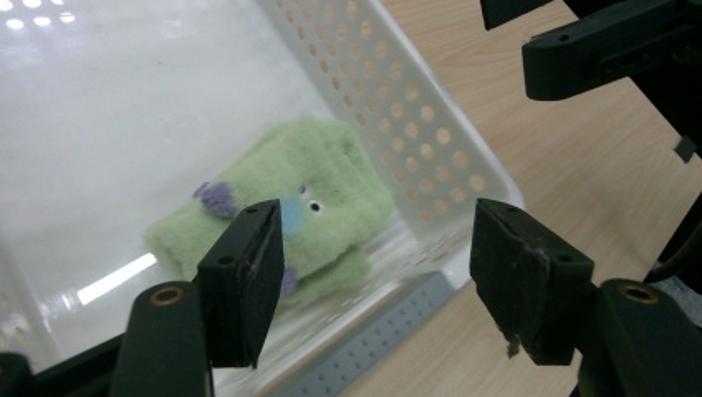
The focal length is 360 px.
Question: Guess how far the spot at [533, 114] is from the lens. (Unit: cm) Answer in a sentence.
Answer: I'd estimate 34 cm.

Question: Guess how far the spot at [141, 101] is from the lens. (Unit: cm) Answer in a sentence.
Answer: I'd estimate 21 cm.

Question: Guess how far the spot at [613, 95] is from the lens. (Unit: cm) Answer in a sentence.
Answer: I'd estimate 41 cm.

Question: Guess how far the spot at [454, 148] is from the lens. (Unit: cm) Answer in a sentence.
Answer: I'd estimate 19 cm.

